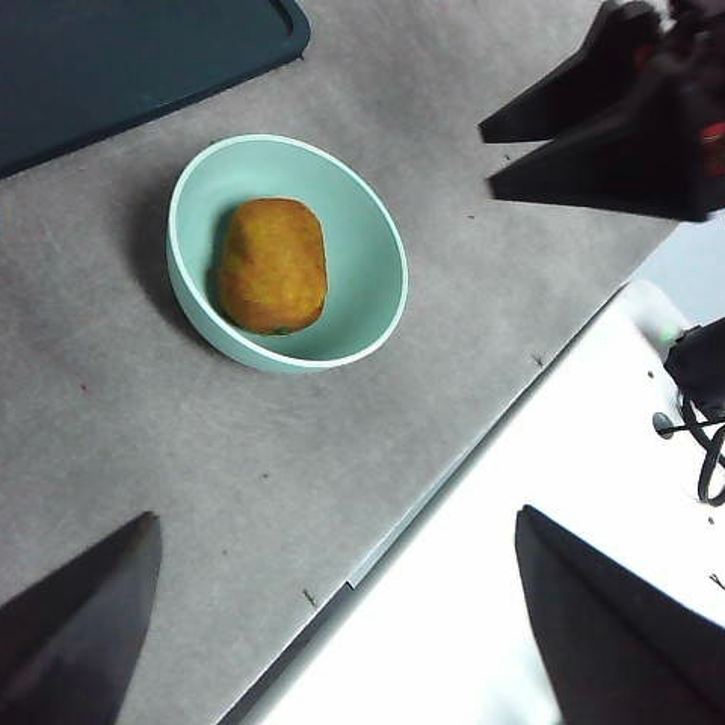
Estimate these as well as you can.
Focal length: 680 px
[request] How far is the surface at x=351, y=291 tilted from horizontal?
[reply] 56°
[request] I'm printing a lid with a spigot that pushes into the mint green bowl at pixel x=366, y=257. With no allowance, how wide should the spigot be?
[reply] 12 cm
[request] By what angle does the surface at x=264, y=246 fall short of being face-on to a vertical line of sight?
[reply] 21°
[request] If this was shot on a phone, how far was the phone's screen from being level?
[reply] 36°
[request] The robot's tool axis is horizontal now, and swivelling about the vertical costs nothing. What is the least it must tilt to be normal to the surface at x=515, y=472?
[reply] 90°
